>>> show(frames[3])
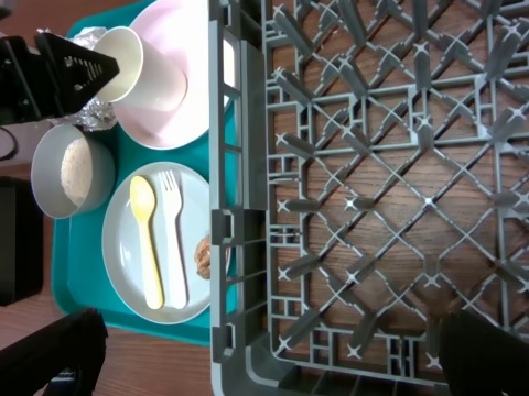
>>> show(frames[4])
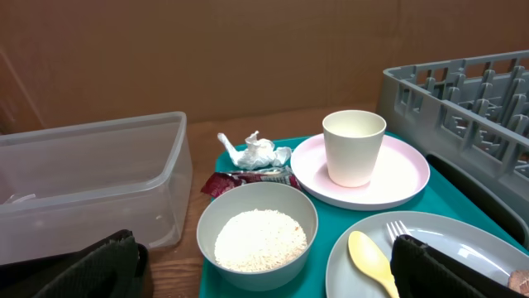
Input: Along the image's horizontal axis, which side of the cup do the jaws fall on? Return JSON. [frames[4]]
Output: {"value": "left"}
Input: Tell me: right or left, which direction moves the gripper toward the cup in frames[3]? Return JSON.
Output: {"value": "left"}
